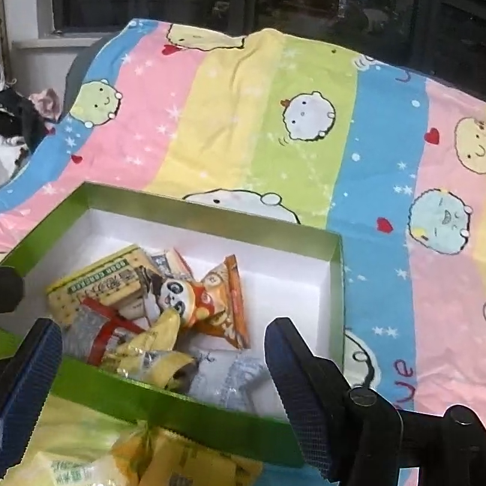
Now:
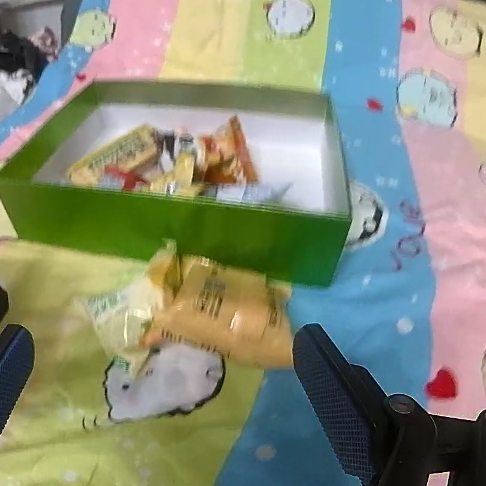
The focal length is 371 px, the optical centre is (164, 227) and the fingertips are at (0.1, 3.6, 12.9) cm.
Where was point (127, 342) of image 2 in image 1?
out of view
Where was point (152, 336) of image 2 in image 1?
out of view
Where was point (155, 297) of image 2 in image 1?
[118, 480]
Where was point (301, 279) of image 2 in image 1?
[273, 461]
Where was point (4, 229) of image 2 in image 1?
out of view
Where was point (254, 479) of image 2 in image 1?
out of view
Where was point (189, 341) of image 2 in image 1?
out of view
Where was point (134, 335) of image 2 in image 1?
out of view
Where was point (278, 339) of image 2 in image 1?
out of view
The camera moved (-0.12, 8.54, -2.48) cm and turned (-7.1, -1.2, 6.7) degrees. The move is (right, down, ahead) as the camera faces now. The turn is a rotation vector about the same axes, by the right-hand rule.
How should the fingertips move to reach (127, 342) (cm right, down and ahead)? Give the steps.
Same point in image 1: out of view, so can't triangulate
Depth by eye ≈ 21.7 cm
Right of the camera ≈ -2.3 cm
Down from the camera ≈ 7.0 cm
From the fingertips = (right, down, depth) − fingertips = (-2.3, 7.0, 21.7) − (0.1, 3.6, 12.9) = (-2.4, 3.4, 8.8) cm
Is that point where the fingertips would close? no
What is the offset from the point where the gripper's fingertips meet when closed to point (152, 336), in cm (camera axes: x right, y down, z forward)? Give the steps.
Same point in image 1: out of view, so can't triangulate
Depth by eye ≈ 21.7 cm
Right of the camera ≈ -0.7 cm
Down from the camera ≈ 6.6 cm
From the fingertips = (right, down, depth) − fingertips = (-0.7, 6.6, 21.7) − (0.1, 3.6, 12.9) = (-0.8, 3.0, 8.8) cm
Is that point where the fingertips would close? no
